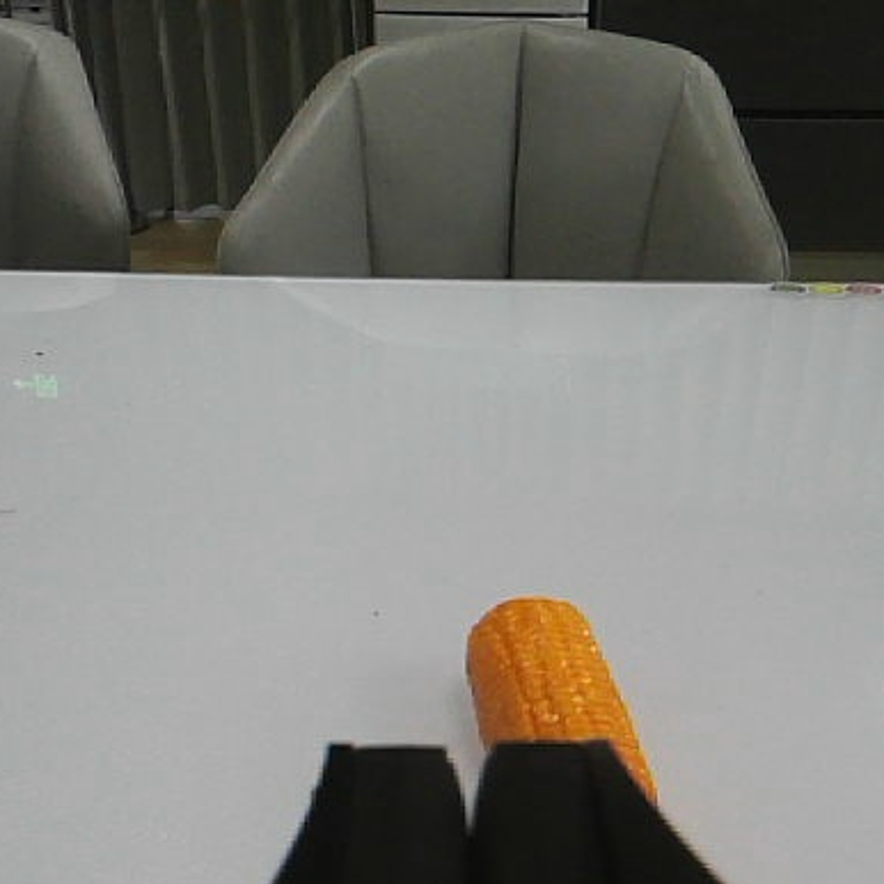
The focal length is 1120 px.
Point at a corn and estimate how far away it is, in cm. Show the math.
Position in the image: (553, 674)
Endpoints: (482, 734), (618, 687)
Size in pixels = sqrt((618 - 482)^2 + (734 - 687)^2) = 144 px
Actual size: about 4.6 cm
Depth = focal length * actual size / size in pixels = 1120 * 4.6 / 144 = 35.8 cm
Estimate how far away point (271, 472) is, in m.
0.574
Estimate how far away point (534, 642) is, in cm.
36.8
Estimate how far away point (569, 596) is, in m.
0.473
